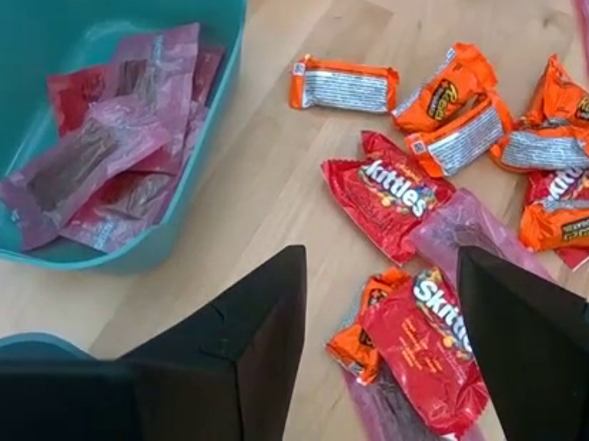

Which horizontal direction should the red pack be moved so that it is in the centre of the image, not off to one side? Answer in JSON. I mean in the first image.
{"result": "left"}

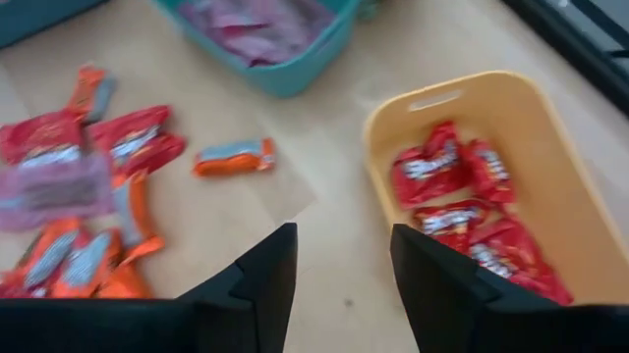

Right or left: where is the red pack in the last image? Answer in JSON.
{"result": "right"}

